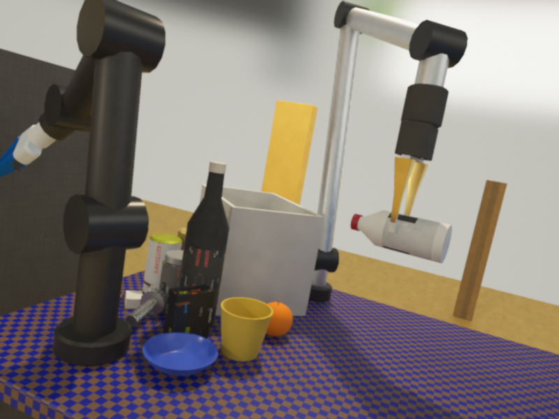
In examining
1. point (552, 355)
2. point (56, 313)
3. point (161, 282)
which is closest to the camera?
point (56, 313)

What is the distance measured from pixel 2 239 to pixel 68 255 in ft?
0.732

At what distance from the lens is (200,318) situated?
2.316 feet

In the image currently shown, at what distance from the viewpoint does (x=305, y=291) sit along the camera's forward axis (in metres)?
0.892

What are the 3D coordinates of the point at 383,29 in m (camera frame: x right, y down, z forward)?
(0.203, -0.353, 0.817)

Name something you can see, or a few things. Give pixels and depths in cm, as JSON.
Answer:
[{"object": "block", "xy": [133, 299], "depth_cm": 78.5}, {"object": "bottle", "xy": [406, 234], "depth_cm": 68.3}, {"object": "bolt", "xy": [151, 304], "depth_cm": 75.0}, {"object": "bowl", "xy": [179, 353], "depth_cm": 65.4}]

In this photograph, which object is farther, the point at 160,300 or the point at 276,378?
the point at 160,300

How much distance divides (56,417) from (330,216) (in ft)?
2.215

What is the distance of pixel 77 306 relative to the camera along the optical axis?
23.41 inches

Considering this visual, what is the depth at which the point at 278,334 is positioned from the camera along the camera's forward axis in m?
0.762

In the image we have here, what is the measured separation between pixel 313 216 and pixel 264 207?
0.295 meters

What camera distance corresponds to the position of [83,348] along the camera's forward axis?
1.889ft

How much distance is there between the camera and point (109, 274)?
59.1 cm

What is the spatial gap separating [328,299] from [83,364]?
0.584 metres

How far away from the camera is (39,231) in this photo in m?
1.126

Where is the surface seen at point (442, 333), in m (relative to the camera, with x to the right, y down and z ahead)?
(0.369, 0.280, 0.941)

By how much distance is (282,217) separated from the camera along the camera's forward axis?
0.837 meters

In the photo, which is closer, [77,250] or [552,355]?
[77,250]
